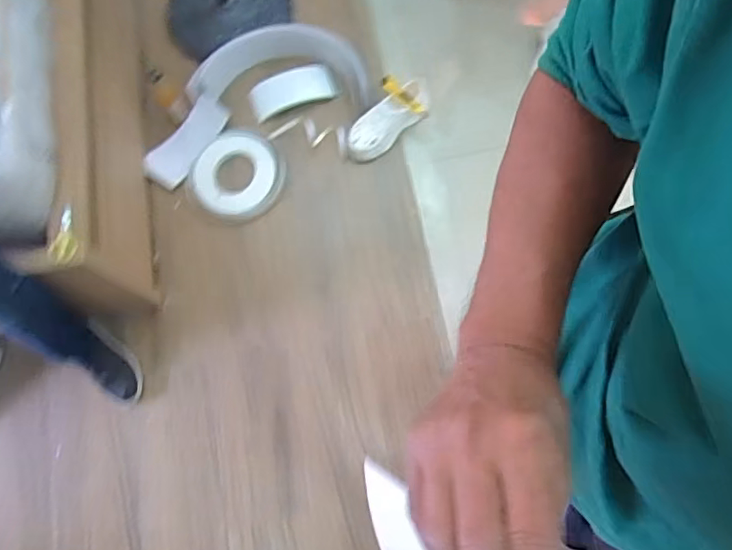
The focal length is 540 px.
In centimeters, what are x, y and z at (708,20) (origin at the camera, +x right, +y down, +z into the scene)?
(12.0, -8.9, 18.9)

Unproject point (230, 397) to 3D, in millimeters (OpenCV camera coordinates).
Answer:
(-327, 294, 1304)

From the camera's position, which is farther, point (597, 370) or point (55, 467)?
point (55, 467)

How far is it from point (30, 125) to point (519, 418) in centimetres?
111.6

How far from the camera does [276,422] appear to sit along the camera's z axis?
1.296 m

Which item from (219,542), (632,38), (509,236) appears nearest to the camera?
(632,38)

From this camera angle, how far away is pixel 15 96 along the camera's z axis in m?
1.025

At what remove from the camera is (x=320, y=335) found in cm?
134.0

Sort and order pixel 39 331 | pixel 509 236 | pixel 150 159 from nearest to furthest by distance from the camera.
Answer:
pixel 509 236
pixel 39 331
pixel 150 159

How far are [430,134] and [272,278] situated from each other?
55.8 centimetres

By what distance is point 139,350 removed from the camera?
130.9cm

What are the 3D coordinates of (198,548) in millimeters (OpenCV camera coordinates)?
(-380, 620, 1227)

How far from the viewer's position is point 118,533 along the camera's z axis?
4.107 feet

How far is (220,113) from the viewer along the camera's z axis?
1.427m

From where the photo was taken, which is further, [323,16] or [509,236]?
[323,16]

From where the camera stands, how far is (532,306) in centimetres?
30.9

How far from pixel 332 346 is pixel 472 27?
1.045 m

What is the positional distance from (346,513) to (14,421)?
2.760 feet

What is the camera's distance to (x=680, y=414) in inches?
11.16

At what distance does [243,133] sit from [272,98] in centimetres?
12.8

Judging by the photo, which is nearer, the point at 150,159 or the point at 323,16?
the point at 150,159

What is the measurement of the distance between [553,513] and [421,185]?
1235 millimetres

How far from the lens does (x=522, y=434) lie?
0.786 feet
